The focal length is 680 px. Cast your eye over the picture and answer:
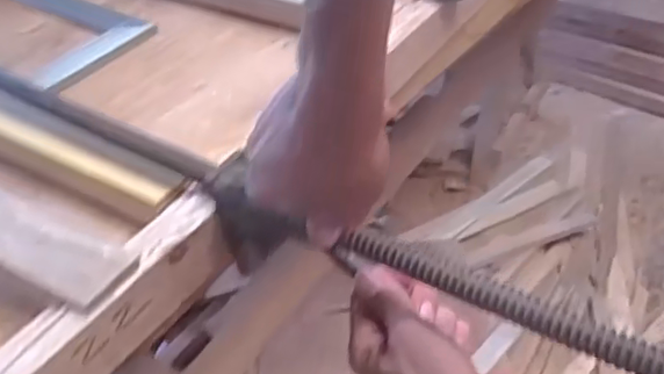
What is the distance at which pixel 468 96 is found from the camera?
80.61 inches

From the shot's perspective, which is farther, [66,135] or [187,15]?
[187,15]

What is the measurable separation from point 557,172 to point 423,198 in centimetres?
41.1

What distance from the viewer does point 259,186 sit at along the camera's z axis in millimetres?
359

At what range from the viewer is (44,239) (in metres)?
0.463

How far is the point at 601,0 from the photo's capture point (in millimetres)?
2137

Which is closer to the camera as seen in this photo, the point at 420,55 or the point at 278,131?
the point at 278,131

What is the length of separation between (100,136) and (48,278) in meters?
0.147

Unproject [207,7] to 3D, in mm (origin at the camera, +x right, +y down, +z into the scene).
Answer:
(-145, -213, 801)

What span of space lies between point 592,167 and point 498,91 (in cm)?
37.2

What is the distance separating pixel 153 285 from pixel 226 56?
32.5 centimetres

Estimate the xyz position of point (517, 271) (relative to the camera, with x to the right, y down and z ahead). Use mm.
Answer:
(488, 216, 1785)

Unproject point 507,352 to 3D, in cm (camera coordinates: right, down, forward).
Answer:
(40.5, 37.3, 157.2)

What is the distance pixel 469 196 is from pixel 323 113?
1844 mm

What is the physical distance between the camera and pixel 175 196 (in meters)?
0.513

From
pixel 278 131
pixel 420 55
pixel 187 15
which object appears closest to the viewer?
pixel 278 131

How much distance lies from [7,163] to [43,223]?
16.7cm

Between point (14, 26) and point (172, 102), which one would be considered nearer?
point (172, 102)

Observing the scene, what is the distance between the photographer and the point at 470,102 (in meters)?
2.058

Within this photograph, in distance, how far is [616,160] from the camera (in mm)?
2096

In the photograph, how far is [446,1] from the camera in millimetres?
668

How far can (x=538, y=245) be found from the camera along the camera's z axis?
1.823 metres

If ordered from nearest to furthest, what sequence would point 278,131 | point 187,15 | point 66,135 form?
point 278,131, point 66,135, point 187,15
